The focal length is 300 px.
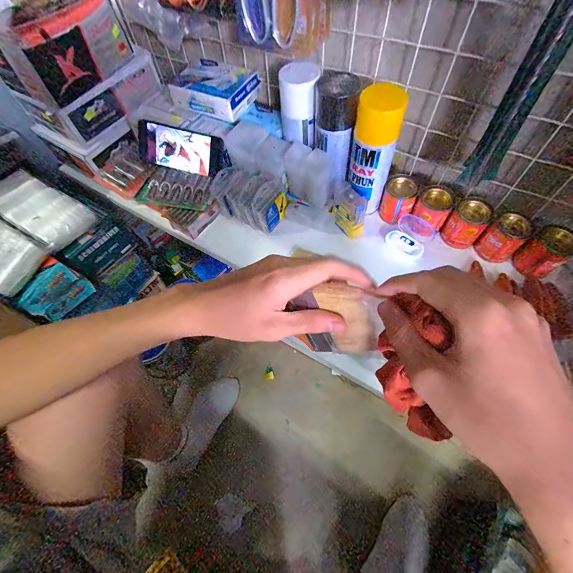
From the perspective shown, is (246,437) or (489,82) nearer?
(489,82)

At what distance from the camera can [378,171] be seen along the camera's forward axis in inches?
18.63

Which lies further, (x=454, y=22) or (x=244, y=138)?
(x=244, y=138)

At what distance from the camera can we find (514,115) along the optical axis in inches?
13.82

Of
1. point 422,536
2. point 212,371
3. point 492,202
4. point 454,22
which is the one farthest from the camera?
point 212,371

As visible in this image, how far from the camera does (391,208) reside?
20.52 inches

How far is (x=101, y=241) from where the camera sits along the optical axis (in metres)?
0.558

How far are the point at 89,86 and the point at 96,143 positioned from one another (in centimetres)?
9.5

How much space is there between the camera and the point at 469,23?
0.361 m

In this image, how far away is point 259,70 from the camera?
0.566m

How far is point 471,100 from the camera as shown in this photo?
1.386 feet

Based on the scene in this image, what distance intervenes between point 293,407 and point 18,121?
0.858 meters

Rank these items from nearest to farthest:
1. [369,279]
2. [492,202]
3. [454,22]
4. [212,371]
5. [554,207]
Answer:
1. [369,279]
2. [454,22]
3. [554,207]
4. [492,202]
5. [212,371]

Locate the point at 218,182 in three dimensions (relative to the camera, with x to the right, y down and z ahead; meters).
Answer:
(-0.125, -0.193, 0.553)

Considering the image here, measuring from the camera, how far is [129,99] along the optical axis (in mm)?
593

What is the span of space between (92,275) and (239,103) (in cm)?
42.5

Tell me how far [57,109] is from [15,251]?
0.262 m

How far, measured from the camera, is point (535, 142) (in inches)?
17.02

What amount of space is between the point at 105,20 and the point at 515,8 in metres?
0.618

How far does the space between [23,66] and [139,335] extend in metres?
0.557

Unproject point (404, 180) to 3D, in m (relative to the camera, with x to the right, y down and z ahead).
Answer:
(0.202, -0.181, 0.511)

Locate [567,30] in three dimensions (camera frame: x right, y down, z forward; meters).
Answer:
(0.269, -0.245, 0.285)

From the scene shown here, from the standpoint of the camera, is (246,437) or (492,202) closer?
(492,202)
